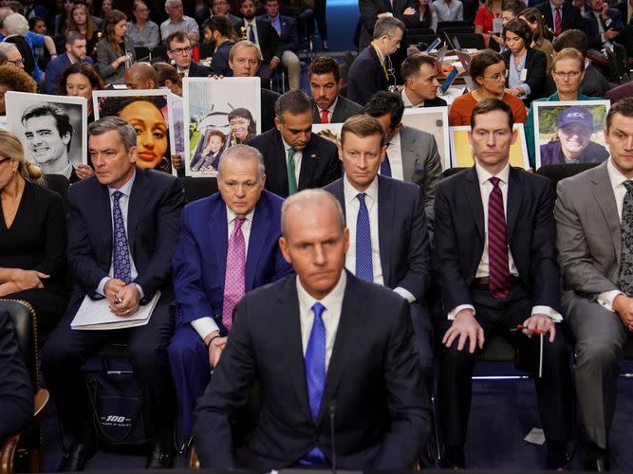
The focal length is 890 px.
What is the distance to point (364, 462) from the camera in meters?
2.72

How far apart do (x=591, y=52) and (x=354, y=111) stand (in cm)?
568

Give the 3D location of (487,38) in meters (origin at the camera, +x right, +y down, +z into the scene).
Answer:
(2.14, -2.49, 11.08)

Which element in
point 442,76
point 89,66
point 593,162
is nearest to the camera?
point 593,162

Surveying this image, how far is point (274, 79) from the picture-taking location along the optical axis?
10.9 metres

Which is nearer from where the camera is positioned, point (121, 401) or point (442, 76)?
point (121, 401)

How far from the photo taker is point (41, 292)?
4.42 m

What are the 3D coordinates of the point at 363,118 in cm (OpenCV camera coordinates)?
(23, -57, 420)

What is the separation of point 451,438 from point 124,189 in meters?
1.99

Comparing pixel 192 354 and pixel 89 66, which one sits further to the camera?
pixel 89 66

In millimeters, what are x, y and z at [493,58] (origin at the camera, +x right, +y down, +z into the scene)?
(1150, -1165, 5755)

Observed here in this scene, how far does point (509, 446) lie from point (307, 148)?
1.99 m

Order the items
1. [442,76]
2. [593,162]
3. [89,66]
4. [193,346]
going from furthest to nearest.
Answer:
[442,76] > [89,66] > [593,162] > [193,346]

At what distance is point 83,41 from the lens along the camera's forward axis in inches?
336

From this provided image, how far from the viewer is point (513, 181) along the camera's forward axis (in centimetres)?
414

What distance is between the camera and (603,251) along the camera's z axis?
4002 millimetres

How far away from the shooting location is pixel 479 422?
14.3ft

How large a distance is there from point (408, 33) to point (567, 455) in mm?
8046

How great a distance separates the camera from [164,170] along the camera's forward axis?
18.2ft

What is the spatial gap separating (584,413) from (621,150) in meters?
1.20

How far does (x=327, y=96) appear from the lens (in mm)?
6093

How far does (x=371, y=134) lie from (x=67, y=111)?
2.36 meters
